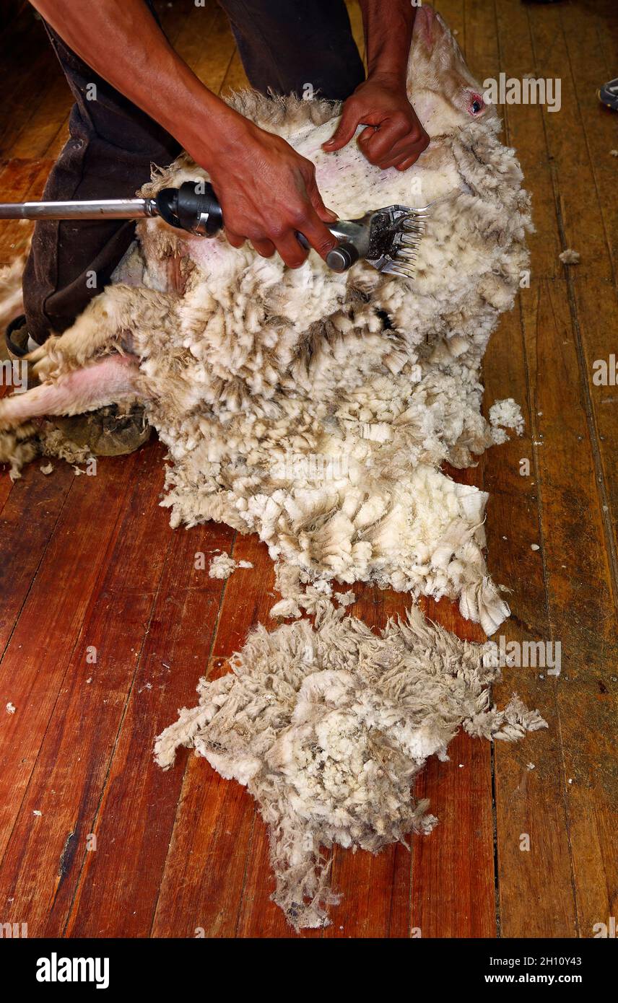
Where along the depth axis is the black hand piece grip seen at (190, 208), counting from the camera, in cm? 119.1 centimeters
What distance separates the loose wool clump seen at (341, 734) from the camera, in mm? 1185 millimeters
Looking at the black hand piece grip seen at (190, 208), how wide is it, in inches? 1.9 inches
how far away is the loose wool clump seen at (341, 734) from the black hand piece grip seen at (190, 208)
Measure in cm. 53.3 centimeters
